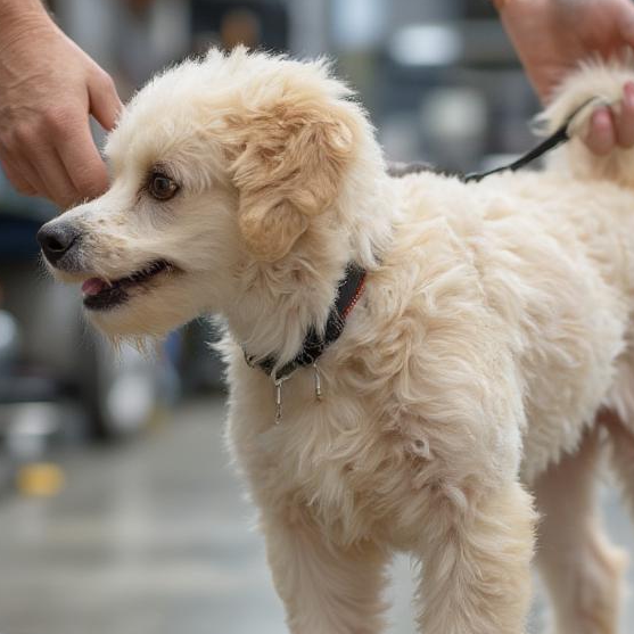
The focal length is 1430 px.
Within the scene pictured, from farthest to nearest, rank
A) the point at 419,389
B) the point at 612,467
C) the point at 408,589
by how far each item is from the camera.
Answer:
the point at 408,589 > the point at 612,467 > the point at 419,389

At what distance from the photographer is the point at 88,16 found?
6872mm

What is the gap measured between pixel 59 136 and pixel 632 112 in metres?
0.85

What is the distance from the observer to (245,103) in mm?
1582

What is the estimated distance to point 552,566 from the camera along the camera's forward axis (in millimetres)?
2180

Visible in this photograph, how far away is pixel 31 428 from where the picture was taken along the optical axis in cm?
676

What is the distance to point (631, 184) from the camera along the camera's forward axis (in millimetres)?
2093

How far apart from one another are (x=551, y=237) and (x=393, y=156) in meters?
9.82

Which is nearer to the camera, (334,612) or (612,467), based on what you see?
(334,612)

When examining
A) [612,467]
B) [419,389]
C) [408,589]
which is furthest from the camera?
[408,589]

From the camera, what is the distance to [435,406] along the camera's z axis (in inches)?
59.4

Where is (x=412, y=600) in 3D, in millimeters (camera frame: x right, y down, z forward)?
(110, 326, 1649)

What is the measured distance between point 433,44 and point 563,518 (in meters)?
12.9

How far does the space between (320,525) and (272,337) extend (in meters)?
0.24

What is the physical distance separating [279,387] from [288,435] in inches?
2.2

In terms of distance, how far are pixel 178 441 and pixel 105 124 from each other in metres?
6.06

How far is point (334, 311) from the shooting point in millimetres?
1552

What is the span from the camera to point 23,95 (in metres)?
1.60

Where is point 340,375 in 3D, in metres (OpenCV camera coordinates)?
(0.03, 0.06, 1.55)

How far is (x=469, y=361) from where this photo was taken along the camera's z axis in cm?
154

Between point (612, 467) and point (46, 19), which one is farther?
point (612, 467)

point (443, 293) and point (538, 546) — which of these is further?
point (538, 546)

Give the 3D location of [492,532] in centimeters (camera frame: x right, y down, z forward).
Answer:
(19, 23, 154)
